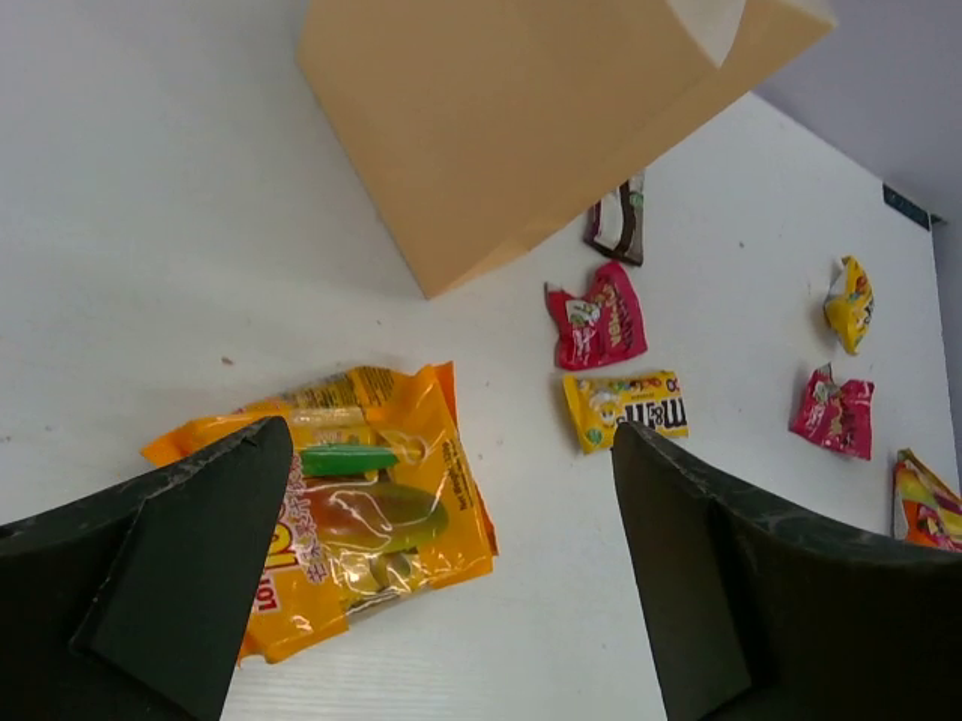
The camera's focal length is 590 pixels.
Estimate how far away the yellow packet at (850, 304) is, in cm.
64.0
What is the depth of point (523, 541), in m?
0.438
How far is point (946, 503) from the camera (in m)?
0.647
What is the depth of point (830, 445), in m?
0.613
